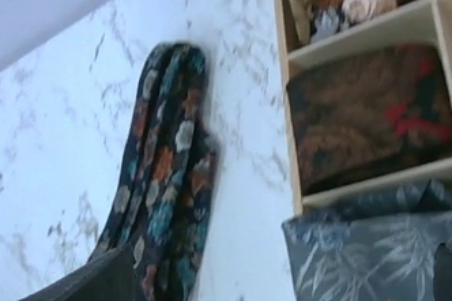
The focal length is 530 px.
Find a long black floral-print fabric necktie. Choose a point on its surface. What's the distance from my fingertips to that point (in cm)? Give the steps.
Where the fingertips would meet: at (282, 261), depth ≈ 14.9 cm
Long black floral-print fabric necktie: at (159, 213), depth ≈ 43.4 cm
Ahead = object depth − fingertip depth = 43.4 − 14.9 = 28.5 cm
Right of the fingertips ≈ -10.3 cm
Down from the fingertips ≈ 0.1 cm
Distance = √(ahead² + right² + down²) = √(28.5² + (-10.3)² + 0.1²) = 30.3 cm
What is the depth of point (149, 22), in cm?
55.0
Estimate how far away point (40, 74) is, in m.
0.633
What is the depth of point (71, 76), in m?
0.598
